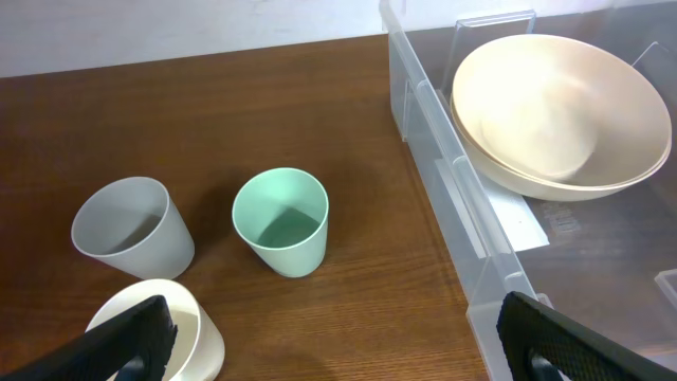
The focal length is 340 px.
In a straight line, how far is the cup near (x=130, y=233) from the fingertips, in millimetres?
about 307 millimetres

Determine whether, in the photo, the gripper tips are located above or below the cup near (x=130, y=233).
below

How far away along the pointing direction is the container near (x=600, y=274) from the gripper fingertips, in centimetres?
about 17.2 centimetres

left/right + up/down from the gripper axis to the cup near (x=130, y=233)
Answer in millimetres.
left by 200 millimetres, down by 108 millimetres

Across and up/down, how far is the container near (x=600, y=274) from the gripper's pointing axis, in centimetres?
right by 23.6 centimetres, down by 13.0 centimetres

